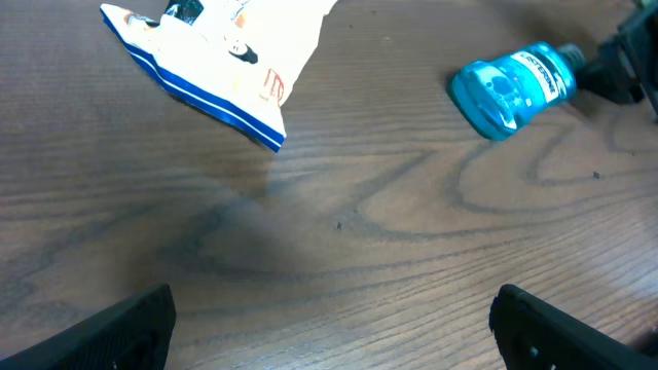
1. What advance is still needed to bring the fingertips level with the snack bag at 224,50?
approximately 131 mm
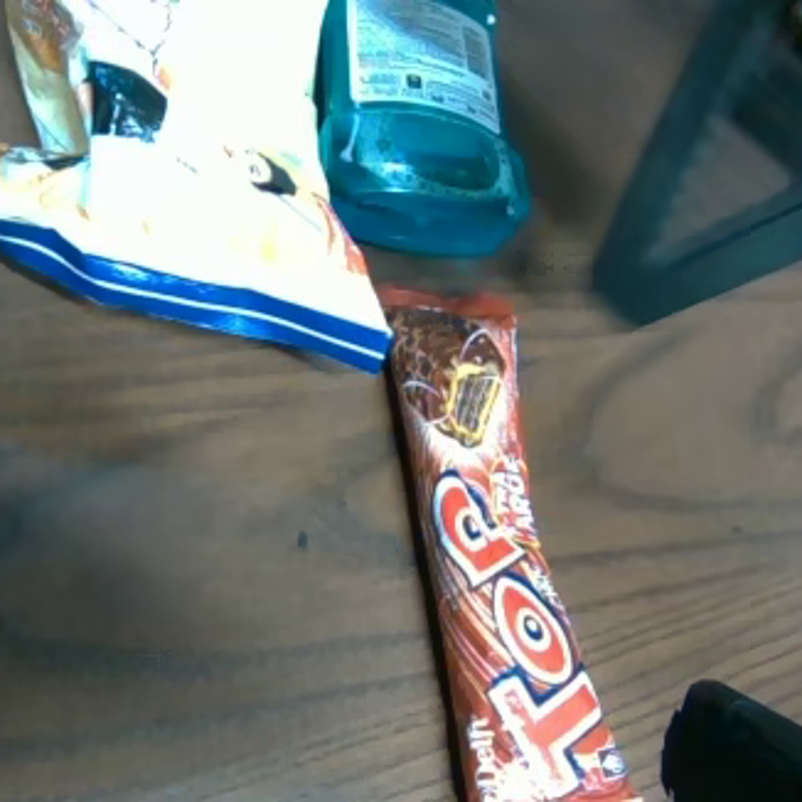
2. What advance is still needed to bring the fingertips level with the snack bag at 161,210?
approximately 151 mm
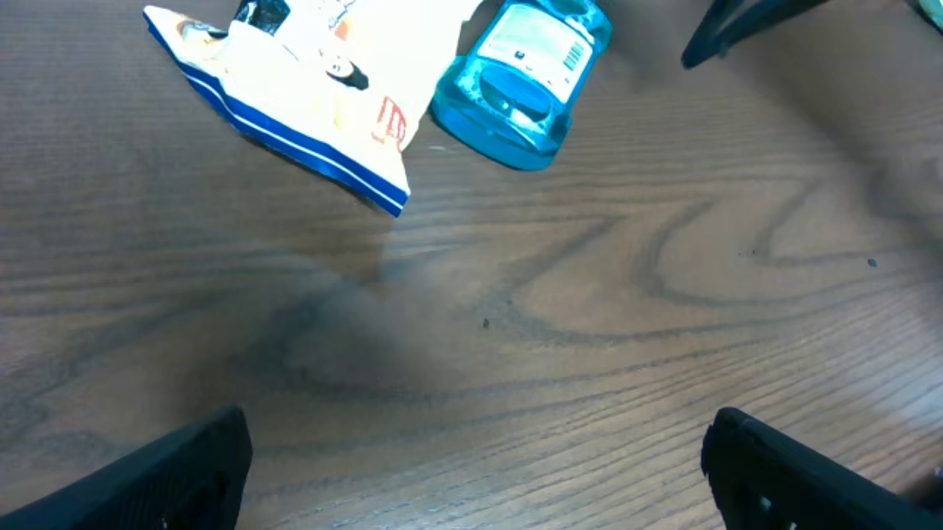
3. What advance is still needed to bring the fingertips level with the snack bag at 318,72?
approximately 149 mm
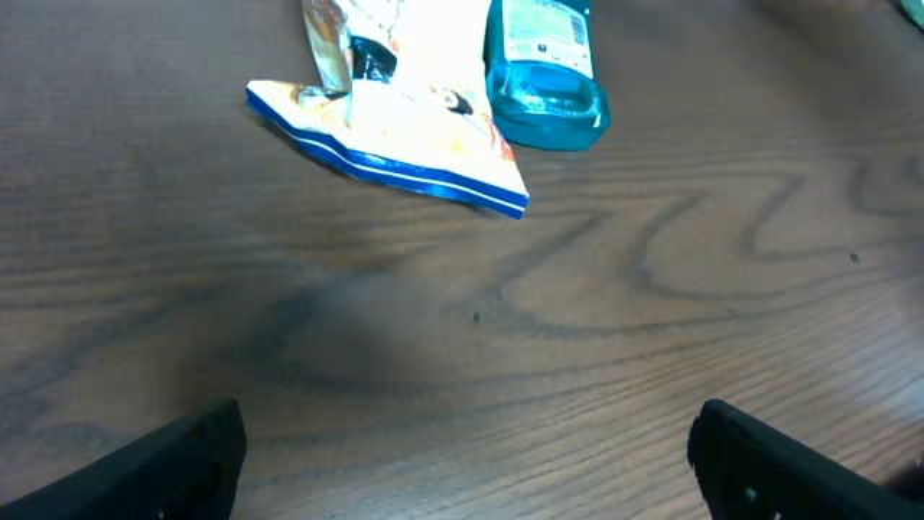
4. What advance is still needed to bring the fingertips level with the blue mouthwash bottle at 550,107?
approximately 206 mm
